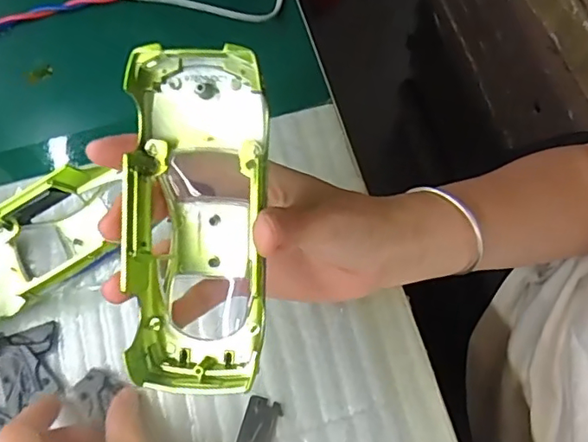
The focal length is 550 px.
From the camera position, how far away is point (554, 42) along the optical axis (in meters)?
0.589

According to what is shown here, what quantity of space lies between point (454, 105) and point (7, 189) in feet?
2.510

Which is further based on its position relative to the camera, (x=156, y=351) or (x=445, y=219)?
(x=445, y=219)

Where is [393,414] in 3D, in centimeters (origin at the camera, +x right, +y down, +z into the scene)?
(5.1, 10.0, 28.6)

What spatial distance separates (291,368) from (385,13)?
133.5 cm

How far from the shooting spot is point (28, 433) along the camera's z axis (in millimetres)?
252

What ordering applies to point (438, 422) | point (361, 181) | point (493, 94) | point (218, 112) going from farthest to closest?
1. point (493, 94)
2. point (361, 181)
3. point (438, 422)
4. point (218, 112)

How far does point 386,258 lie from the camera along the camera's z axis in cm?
26.8

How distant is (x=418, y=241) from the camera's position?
0.278m

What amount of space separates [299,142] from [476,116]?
57.8cm

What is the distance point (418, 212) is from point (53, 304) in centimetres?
21.1

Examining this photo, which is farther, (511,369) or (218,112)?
(511,369)

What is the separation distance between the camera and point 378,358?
29.7 centimetres

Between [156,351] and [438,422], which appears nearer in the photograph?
[156,351]

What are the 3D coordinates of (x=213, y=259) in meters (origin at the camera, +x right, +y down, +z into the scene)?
(-0.035, 0.017, 0.241)

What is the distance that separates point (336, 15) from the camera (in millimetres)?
1457

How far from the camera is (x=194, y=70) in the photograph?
0.220 m

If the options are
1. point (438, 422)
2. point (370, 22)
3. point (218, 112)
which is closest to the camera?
point (218, 112)

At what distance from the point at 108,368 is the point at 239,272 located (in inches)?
4.40

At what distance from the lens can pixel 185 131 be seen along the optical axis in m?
0.228

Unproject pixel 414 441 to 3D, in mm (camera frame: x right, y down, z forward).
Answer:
(62, 113, 282)

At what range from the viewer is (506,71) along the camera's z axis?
732mm

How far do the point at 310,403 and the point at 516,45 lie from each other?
57.4cm
